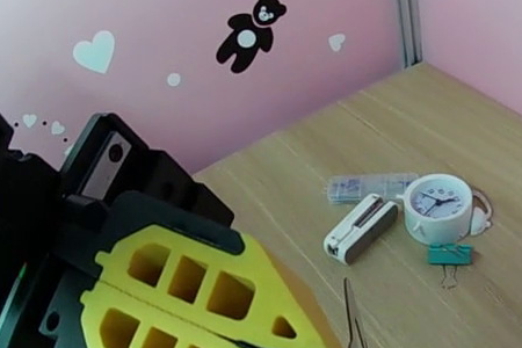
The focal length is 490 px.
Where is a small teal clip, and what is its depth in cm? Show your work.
Pixel: (439, 253)
Opposite edges: (428, 254), (471, 254)
Span in the image = 471 - 428 = 43 px
Real span ≈ 5.2 cm
Distance from the camera = focal length × real span / span in the image = 490 × 5.2 / 43 = 59.3 cm
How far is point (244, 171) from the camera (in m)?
0.765
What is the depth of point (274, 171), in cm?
75.1
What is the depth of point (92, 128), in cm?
14.7
